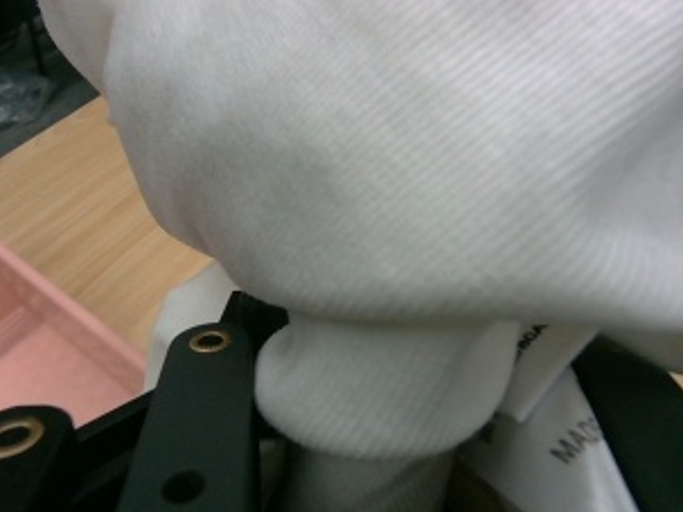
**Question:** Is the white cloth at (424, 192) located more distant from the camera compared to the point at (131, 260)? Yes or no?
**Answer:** No

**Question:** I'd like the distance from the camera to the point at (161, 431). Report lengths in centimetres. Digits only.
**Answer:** 6.0

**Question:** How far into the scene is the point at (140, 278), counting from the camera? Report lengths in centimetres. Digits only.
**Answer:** 33.3

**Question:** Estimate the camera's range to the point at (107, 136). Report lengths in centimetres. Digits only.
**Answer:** 43.8

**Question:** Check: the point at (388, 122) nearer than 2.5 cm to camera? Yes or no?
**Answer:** No

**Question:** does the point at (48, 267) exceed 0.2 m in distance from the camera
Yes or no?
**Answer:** Yes

